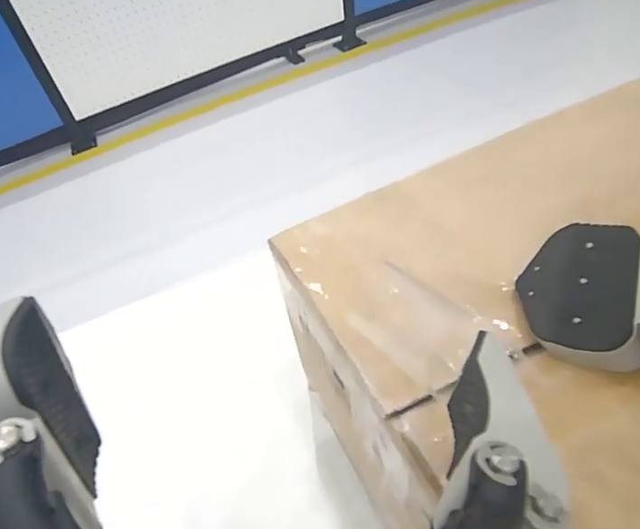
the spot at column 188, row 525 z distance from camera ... 0.9 ft.
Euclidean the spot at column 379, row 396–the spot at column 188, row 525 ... 0.7 ft.
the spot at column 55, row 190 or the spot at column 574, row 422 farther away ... The spot at column 55, row 190.
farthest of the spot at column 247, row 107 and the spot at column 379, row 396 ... The spot at column 247, row 107.
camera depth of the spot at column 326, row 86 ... 7.1 ft.
